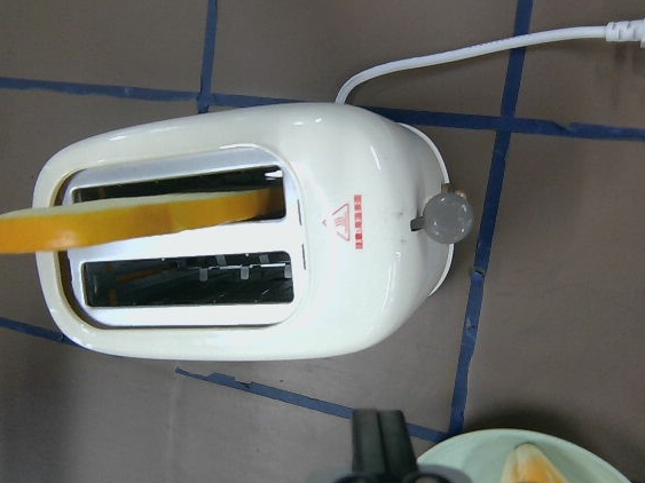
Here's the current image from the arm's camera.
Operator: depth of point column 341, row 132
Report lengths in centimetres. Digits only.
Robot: 24.6
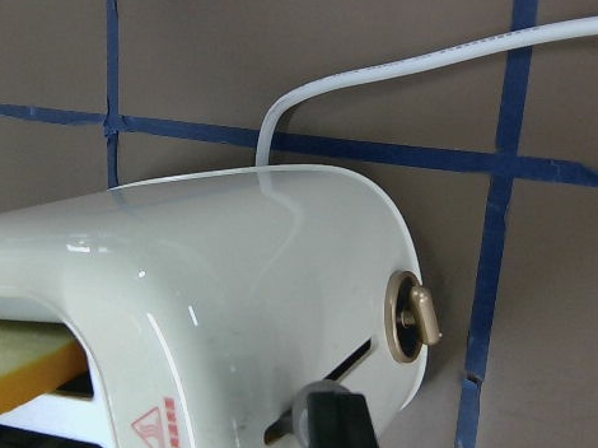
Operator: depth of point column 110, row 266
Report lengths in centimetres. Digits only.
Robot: 17.3
